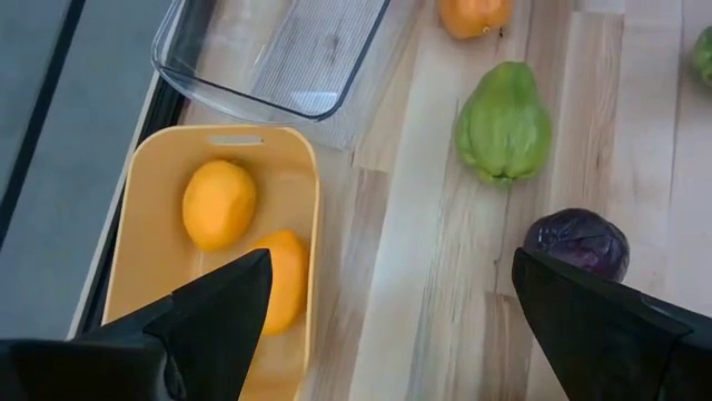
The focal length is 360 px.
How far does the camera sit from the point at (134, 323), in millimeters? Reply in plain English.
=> Relative to the camera, the point at (134, 323) sits at a depth of 63 millimeters.
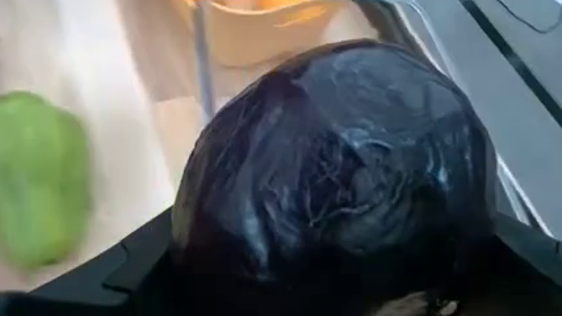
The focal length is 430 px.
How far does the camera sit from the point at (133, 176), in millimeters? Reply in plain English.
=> Relative to the camera, the point at (133, 176) sits at a depth of 296 millimeters.
